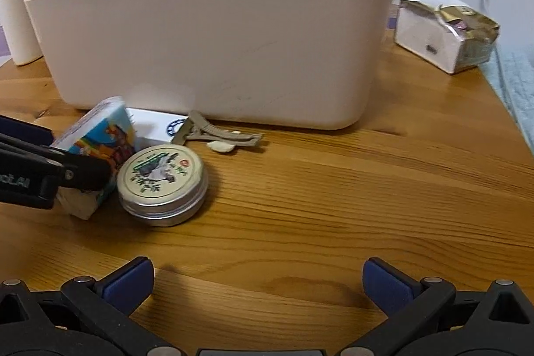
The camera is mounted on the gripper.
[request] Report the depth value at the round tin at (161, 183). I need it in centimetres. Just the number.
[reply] 17.6
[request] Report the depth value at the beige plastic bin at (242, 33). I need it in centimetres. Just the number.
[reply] 18.0
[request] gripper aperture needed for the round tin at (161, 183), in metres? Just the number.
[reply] 0.052
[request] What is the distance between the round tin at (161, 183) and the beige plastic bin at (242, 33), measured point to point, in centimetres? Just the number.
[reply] 10.0
